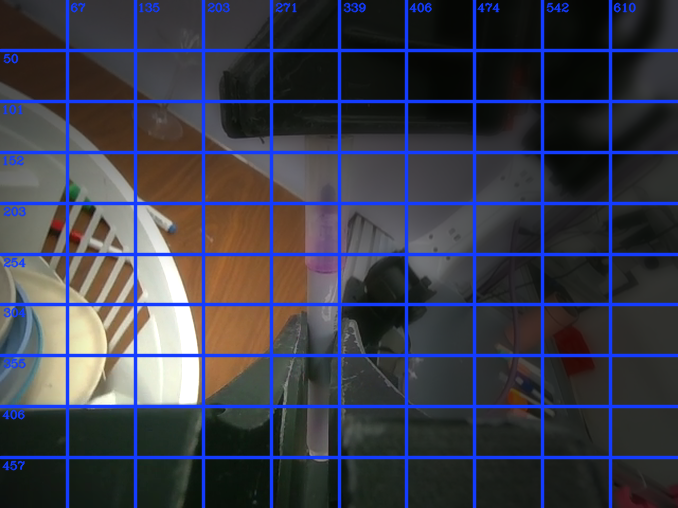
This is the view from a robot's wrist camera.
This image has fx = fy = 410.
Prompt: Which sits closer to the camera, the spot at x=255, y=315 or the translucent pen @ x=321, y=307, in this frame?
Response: translucent pen @ x=321, y=307

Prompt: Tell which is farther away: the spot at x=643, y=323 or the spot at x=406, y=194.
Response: spot at x=643, y=323

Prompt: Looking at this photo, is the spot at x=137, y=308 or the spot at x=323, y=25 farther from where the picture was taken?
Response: spot at x=137, y=308

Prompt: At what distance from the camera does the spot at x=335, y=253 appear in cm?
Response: 11.4

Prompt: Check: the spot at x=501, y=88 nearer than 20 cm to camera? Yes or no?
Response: yes

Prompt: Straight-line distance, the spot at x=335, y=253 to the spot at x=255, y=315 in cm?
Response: 44.2

